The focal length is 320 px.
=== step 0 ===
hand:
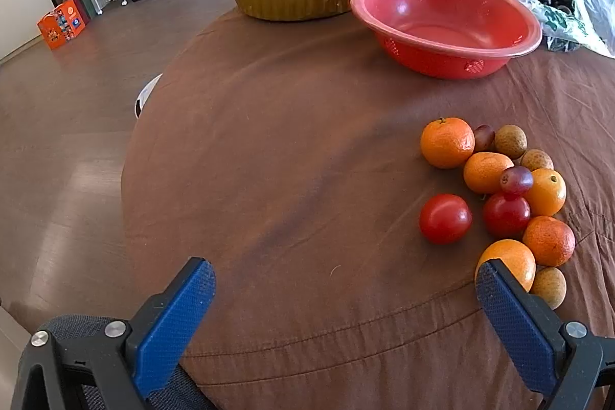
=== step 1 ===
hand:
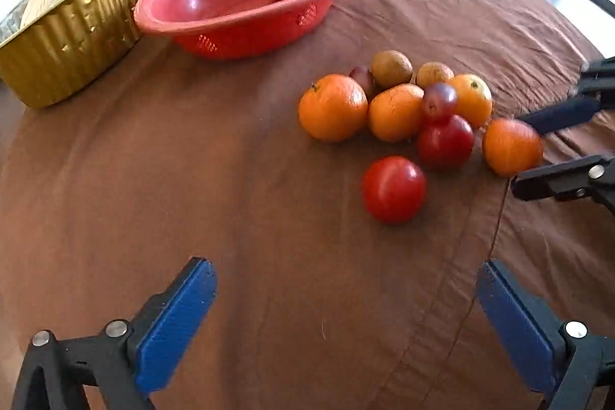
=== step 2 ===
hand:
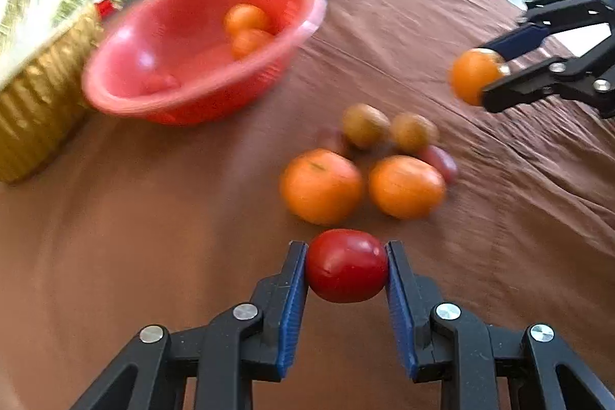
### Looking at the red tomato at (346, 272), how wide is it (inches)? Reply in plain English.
Around 1.1 inches, I'd say.

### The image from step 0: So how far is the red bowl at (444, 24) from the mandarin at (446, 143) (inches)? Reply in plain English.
approx 8.6 inches

